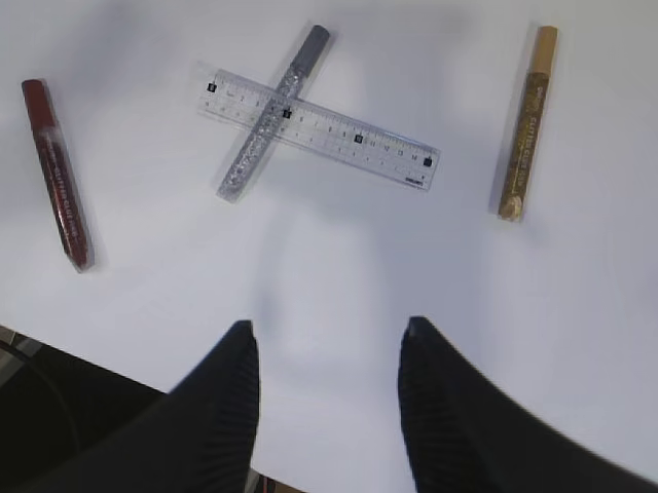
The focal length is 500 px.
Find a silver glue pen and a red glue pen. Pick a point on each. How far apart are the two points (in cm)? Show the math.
Silver glue pen: at (272, 112), depth ≈ 33.9 cm
Red glue pen: at (58, 174), depth ≈ 33.1 cm
Gap in the image plane ≈ 14.5 cm
Depth gap = 33.9 − 33.1 = 0.8 cm
Straight-line distance = √(gap in the image plane² + depth gap²) = √(14.5² + 0.8²) = 14.5 cm
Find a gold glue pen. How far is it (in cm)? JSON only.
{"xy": [527, 121], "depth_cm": 33.4}
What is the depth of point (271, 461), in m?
0.340
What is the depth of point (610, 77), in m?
0.346
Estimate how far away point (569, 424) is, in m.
0.340
